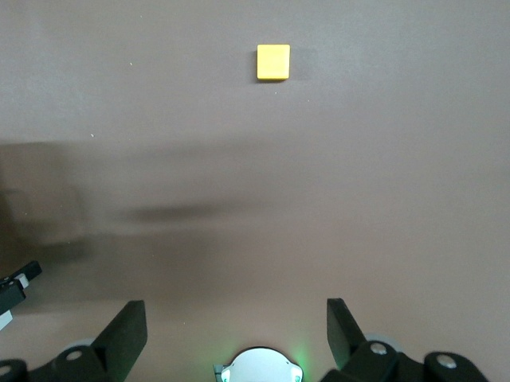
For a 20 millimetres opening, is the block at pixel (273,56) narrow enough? No
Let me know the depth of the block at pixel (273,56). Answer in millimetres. 482 millimetres
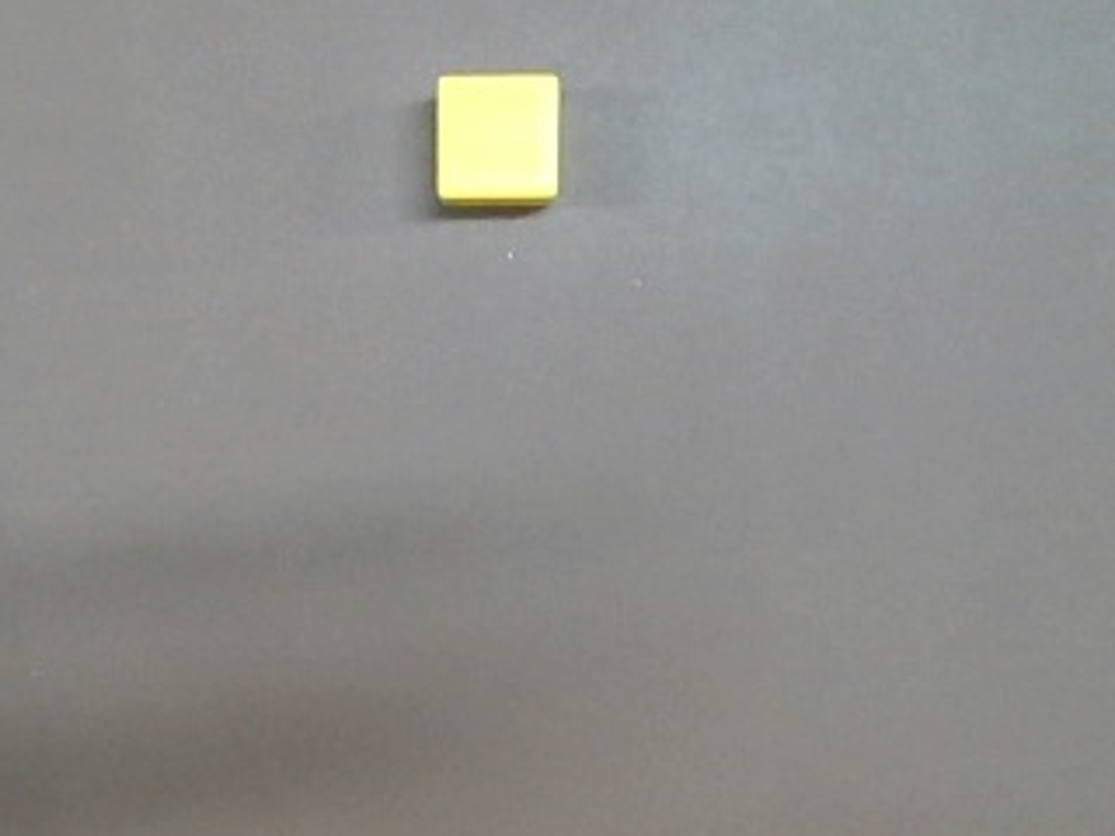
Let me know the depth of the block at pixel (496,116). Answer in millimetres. 560 millimetres
